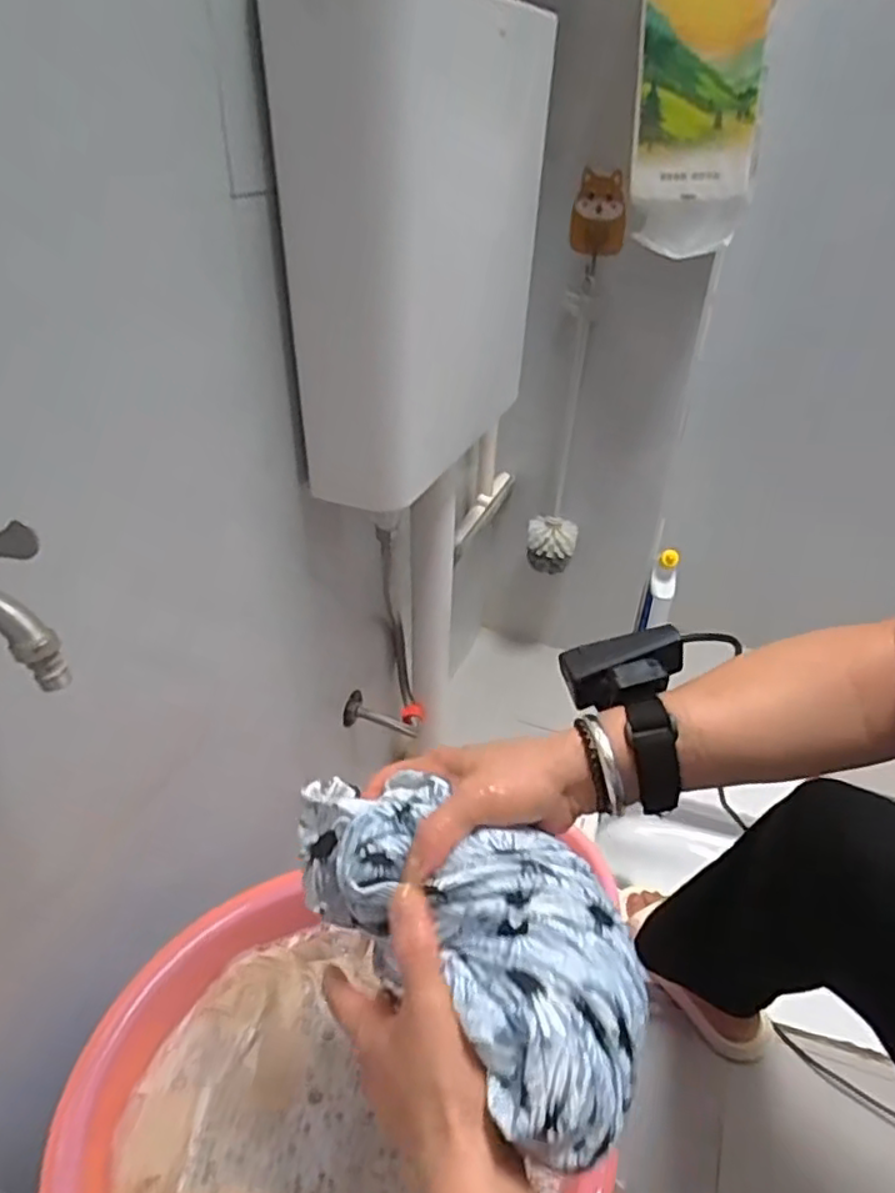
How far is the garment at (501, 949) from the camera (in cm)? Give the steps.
Edge pixels: (312, 783), (613, 1145)
Actual size ~ 23.2 cm
Size in the image = sqrt((613 - 312)**2 + (1145 - 783)**2) = 471 px
Focal length ~ 750 px
Distance from the camera = focal length * actual size / size in the image = 750 * 23.2 / 471 = 36.9 cm
